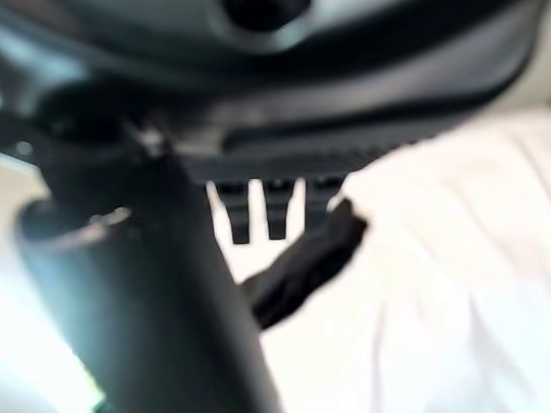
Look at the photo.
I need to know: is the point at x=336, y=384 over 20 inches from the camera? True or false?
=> False
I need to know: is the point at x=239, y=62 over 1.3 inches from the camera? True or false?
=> True
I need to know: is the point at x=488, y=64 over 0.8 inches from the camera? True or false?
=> True
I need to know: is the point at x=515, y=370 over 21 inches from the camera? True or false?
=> False
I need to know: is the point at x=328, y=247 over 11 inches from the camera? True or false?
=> False
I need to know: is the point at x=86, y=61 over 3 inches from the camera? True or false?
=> False
